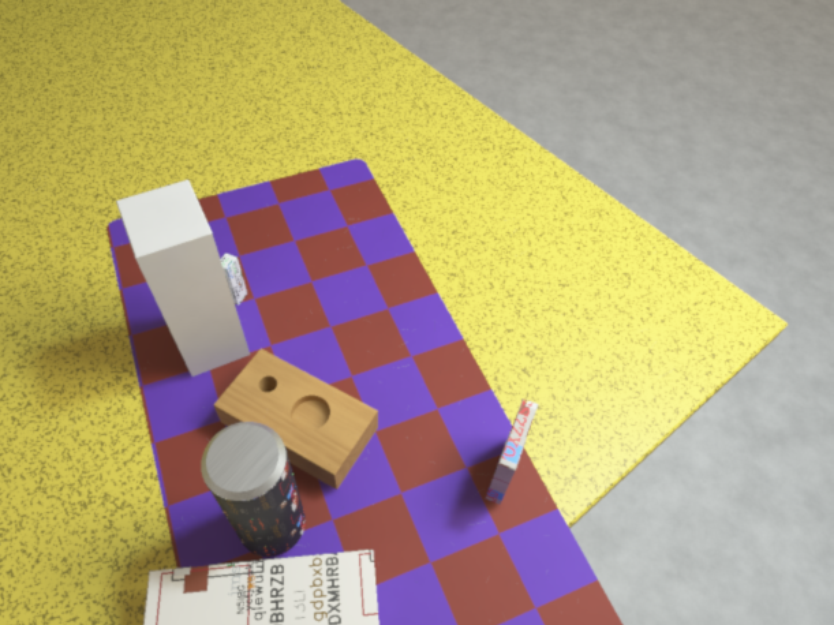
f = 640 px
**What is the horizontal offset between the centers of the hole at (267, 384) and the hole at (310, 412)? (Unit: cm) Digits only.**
4.7

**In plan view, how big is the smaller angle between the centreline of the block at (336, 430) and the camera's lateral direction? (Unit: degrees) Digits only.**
29

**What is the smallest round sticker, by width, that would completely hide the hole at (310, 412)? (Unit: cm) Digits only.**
3.3

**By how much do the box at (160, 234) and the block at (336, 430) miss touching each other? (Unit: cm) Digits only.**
2.1

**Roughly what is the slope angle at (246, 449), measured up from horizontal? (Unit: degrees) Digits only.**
0

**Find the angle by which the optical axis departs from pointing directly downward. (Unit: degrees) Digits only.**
36

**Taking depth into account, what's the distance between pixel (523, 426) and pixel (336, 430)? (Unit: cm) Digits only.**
15.0

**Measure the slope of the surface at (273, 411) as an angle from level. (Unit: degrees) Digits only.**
0

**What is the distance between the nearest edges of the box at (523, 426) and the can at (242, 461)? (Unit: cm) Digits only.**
14.7

